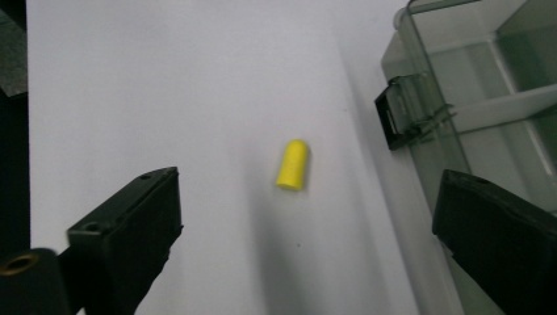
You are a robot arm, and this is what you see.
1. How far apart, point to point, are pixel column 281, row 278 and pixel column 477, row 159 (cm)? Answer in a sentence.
The direct distance between pixel column 281, row 278 and pixel column 477, row 159 works out to 11.2cm.
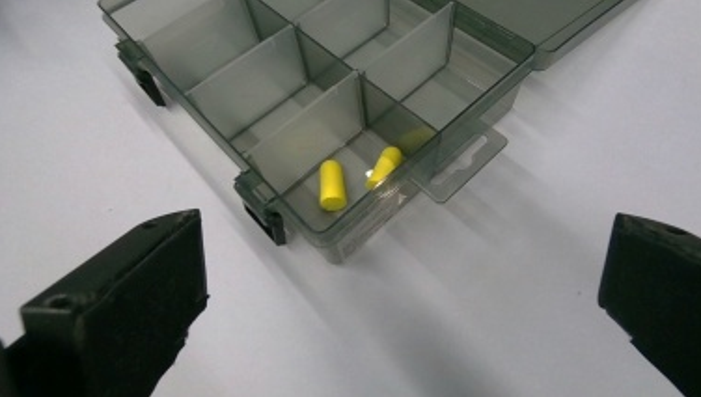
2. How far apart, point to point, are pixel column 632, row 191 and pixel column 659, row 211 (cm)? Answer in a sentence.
The direct distance between pixel column 632, row 191 and pixel column 659, row 211 works out to 1.3cm.
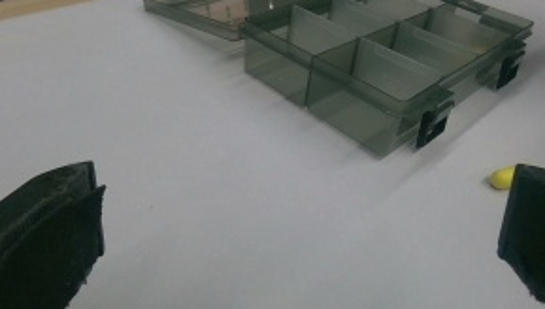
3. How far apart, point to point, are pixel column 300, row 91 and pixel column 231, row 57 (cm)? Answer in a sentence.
The direct distance between pixel column 300, row 91 and pixel column 231, row 57 works out to 7.8cm.
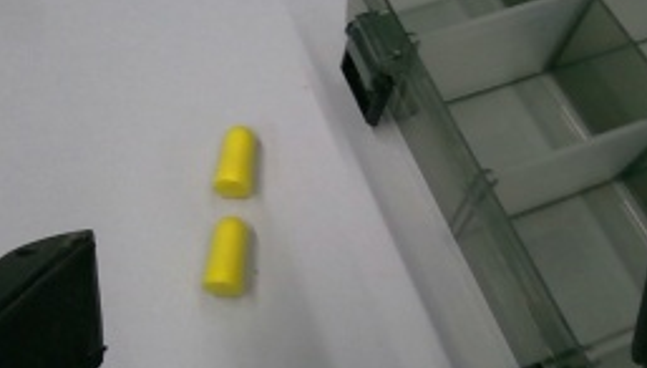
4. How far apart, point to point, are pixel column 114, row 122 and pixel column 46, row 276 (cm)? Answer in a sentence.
The direct distance between pixel column 114, row 122 and pixel column 46, row 276 works out to 13.8cm.
